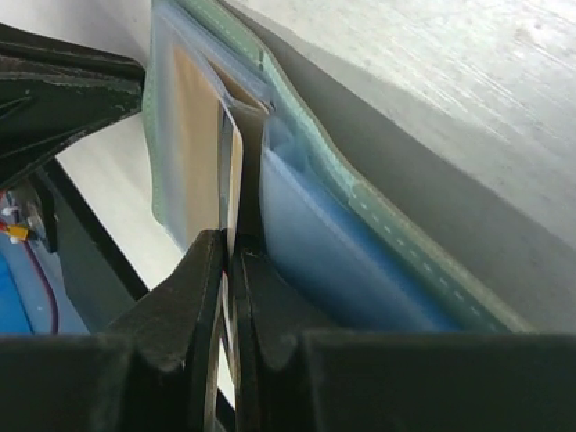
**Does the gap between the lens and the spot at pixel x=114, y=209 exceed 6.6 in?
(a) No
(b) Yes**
(b) Yes

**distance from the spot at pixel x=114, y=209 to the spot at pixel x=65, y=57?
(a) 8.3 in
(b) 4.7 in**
(b) 4.7 in

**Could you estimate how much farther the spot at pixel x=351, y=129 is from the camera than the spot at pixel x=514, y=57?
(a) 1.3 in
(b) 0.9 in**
(a) 1.3 in

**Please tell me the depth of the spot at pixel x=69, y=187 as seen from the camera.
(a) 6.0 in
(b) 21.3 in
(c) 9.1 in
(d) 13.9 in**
(d) 13.9 in

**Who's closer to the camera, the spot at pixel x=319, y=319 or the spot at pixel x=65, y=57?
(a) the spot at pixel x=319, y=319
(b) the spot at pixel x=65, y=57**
(a) the spot at pixel x=319, y=319

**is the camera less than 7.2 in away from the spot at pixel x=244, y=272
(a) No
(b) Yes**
(b) Yes

